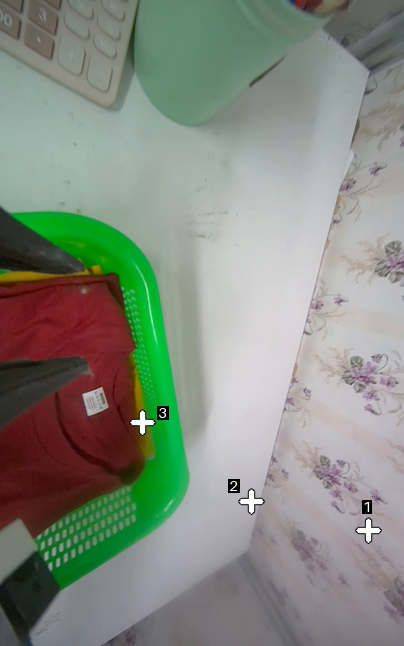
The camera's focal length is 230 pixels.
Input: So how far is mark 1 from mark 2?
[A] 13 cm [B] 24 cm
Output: [B] 24 cm
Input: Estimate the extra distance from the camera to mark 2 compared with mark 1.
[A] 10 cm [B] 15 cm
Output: [B] 15 cm
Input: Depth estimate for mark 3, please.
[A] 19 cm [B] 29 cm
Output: [B] 29 cm
